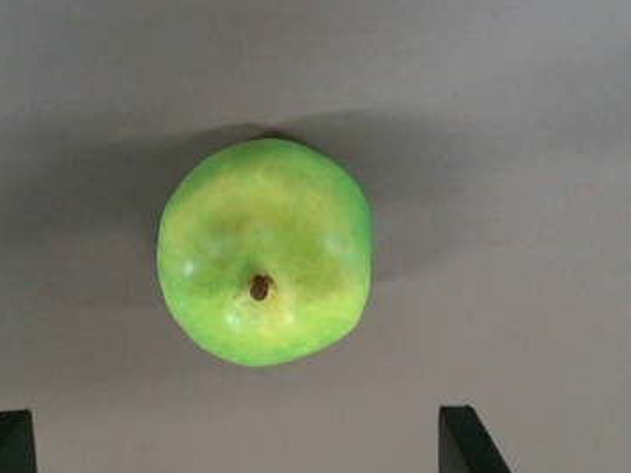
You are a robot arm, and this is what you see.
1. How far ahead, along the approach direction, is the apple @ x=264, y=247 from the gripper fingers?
Counting only the direction the gripper points, the apple @ x=264, y=247 is ahead of the jaw tips by 0.067 m.
